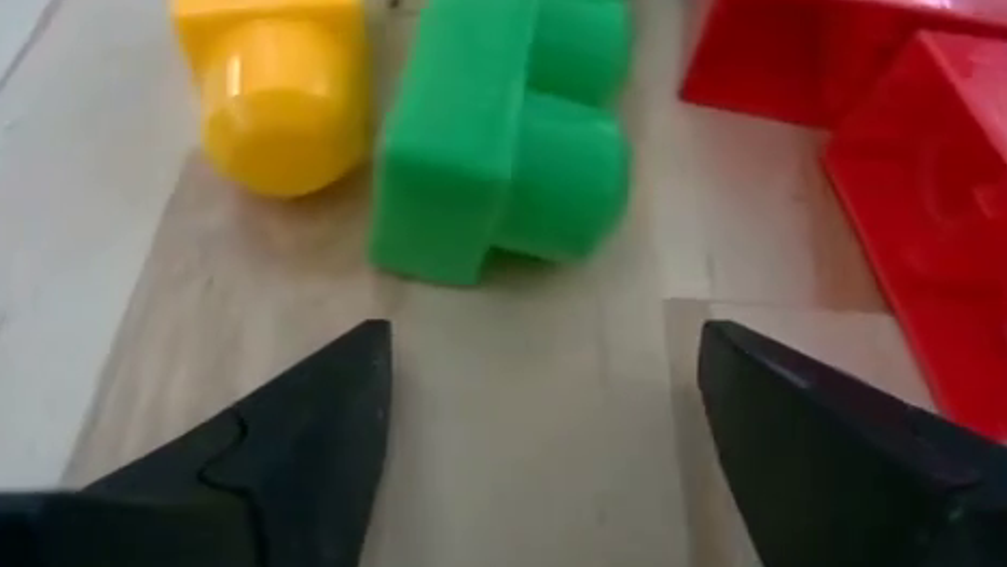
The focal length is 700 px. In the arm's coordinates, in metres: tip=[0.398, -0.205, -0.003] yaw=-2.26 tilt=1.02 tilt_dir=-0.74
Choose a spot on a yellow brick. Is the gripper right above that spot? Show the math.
Yellow brick: pixel (264, 33)
Where the gripper would land: (555, 364)
Gap right in the picture ≈ -0.049 m
Gap up in the picture ≈ 0.040 m
Picture right, in the arm's axes = (cos(yaw), sin(yaw)) = (cos(-2.26), sin(-2.26)) = (-0.636, -0.772)
Picture up, in the arm's axes = (-sin(yaw), cos(yaw)) = (0.772, -0.636)
Move = gap right × picture right + gap up × picture up = -0.049 × (-0.636, -0.772) + 0.040 × (0.772, -0.636) = (0.062, 0.012) m
New position = tip + move = (0.398, -0.205) + (0.062, 0.012) = (0.460, -0.193) m
Distance to move = √(0.062² + 0.012²) = 0.063 m
Lined up (within 0.02 m)? 0.063 ≥ 0.02, so no
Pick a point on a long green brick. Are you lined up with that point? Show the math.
Long green brick: pixel (501, 76)
Where the gripper would land: (555, 364)
Gap right in the picture ≈ -0.011 m
Gap up in the picture ≈ 0.027 m
Picture right, in the arm's axes = (cos(yaw), sin(yaw)) = (cos(-2.26), sin(-2.26)) = (-0.636, -0.772)
Picture up, in the arm's axes = (-sin(yaw), cos(yaw)) = (0.772, -0.636)
Move = gap right × picture right + gap up × picture up = -0.011 × (-0.636, -0.772) + 0.027 × (0.772, -0.636) = (0.028, -0.009) m
New position = tip + move = (0.398, -0.205) + (0.028, -0.009) = (0.426, -0.214) m
Distance to move = √(0.028² + (-0.009)²) = 0.029 m
Lined up (within 0.02 m)? 0.029 ≥ 0.02, so no
